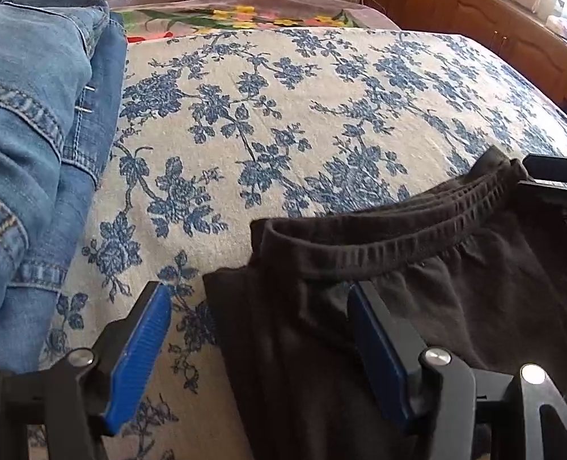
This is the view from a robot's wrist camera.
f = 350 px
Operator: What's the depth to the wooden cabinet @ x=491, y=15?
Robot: about 111.8 cm
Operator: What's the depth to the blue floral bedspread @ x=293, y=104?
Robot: about 24.5 cm
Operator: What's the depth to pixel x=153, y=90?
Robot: about 24.0 cm
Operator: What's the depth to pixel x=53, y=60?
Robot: about 11.5 cm
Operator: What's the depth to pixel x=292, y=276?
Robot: about 14.2 cm
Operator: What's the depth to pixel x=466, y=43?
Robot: about 40.4 cm
